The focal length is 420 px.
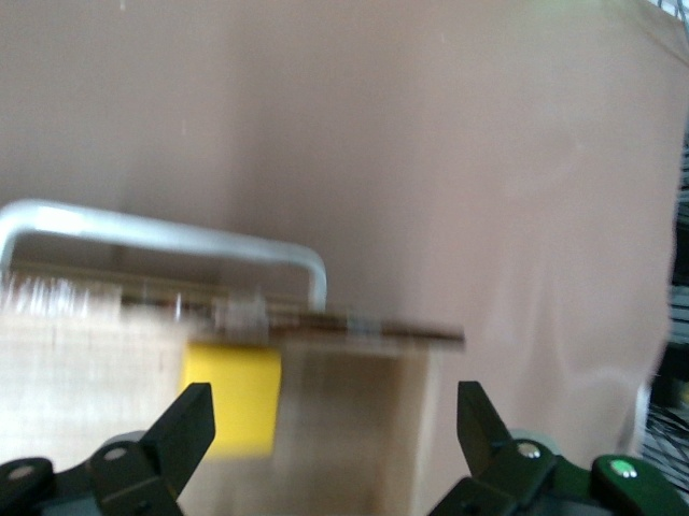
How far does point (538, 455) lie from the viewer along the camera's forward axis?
0.335 ft

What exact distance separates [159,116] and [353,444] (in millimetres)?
305

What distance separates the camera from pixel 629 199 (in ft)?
1.915

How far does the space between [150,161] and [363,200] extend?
197 mm

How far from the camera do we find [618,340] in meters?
0.587

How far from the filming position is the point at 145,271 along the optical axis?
0.347 metres

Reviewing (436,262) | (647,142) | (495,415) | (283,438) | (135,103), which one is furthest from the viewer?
(647,142)

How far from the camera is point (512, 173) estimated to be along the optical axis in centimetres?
49.8

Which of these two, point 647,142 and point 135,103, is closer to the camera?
point 135,103

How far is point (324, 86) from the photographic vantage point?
40.1cm

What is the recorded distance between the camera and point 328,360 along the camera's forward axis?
298 millimetres

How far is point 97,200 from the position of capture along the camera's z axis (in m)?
0.331

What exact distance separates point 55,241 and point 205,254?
11.1cm

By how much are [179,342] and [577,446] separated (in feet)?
1.823

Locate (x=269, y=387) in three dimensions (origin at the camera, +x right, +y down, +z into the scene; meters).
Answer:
(-0.048, 0.076, 0.254)

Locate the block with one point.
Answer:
[231,403]

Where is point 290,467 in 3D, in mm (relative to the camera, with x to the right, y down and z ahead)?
(-40, 142, 288)
